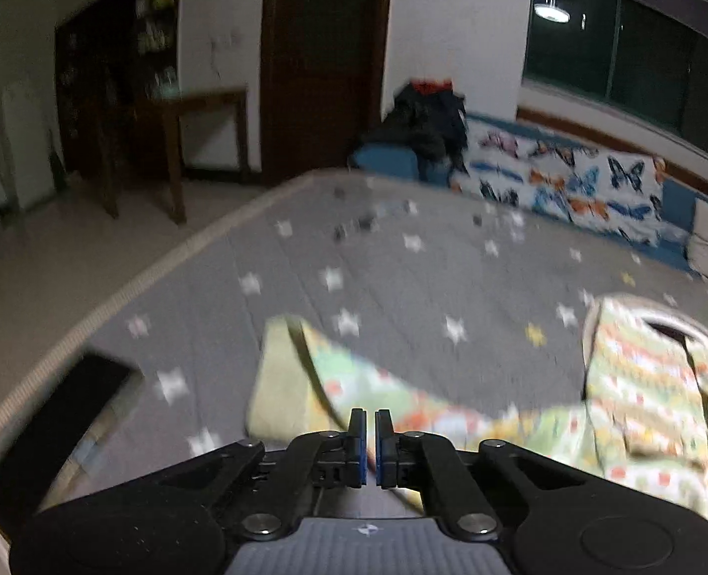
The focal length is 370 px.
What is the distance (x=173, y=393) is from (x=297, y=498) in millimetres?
201

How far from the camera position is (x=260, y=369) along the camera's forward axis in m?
0.246

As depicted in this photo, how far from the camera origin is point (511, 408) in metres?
0.228

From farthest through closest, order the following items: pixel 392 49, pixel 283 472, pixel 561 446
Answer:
1. pixel 392 49
2. pixel 561 446
3. pixel 283 472

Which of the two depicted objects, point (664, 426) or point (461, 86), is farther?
point (461, 86)

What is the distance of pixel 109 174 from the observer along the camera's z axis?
7.265 ft

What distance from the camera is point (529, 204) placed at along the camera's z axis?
155.6 centimetres

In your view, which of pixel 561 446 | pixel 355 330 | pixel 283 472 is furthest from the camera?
pixel 355 330

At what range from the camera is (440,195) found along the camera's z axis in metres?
0.591

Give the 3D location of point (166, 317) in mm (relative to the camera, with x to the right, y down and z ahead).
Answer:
(-165, 23, 295)

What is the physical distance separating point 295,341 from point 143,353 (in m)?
0.127

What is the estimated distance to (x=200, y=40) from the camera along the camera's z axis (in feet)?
7.079

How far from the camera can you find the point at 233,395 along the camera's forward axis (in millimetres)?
230

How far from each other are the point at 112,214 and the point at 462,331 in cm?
283.6

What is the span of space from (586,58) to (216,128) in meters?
2.802

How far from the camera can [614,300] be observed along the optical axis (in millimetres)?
359

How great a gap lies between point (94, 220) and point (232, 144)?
4.027 ft

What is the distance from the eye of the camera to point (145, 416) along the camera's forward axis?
20.8cm

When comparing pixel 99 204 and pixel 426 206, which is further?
pixel 99 204

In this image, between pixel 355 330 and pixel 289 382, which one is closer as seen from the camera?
pixel 289 382

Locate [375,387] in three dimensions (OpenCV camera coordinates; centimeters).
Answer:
(1.4, 6.5, 23.5)

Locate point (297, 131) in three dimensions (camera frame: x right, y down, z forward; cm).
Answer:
(-39.1, -107.5, 235.1)

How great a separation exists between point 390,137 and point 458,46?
0.902m
